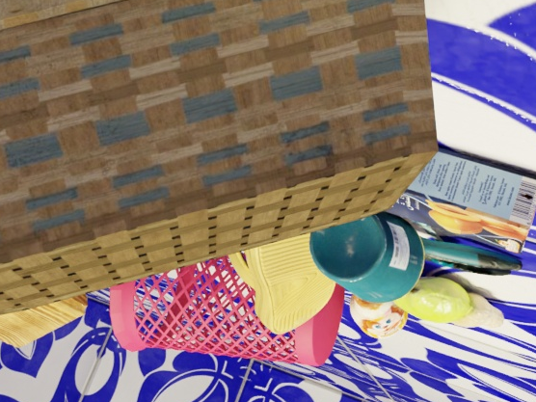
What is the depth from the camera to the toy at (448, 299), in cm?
91.7
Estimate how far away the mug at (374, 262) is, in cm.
70.1
